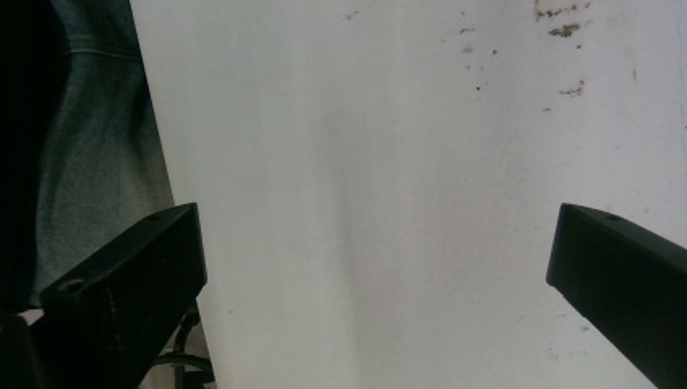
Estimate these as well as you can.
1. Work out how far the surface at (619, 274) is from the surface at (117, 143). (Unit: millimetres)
About 341 mm, straight-line.
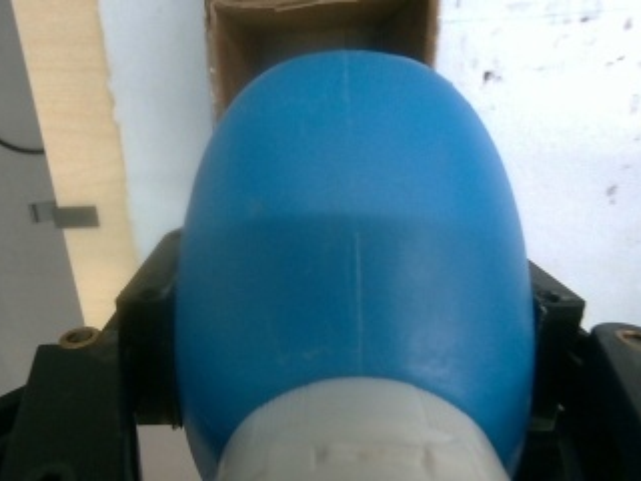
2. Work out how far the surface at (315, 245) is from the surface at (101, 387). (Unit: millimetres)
About 37 mm, straight-line.
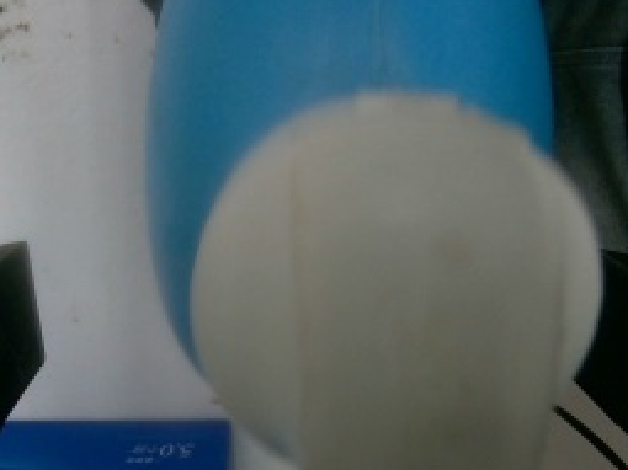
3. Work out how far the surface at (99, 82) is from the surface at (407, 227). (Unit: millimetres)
About 234 mm, straight-line.
